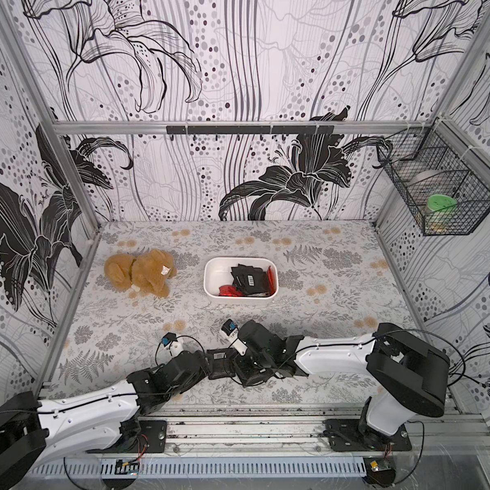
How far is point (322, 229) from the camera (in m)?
1.220
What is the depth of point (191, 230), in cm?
121.7
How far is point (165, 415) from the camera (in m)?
0.809
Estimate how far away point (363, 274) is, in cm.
107.5
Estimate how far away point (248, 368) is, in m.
0.779
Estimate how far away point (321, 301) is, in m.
1.007
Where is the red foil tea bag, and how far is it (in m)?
(224, 290), 1.002 m
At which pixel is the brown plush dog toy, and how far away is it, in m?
(151, 272), 0.943 m
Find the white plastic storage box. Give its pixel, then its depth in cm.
(217, 270), 106.7 cm
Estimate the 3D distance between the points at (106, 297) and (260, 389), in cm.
58.3
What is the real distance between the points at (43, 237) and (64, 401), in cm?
58.3
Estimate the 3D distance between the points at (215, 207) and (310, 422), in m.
0.804
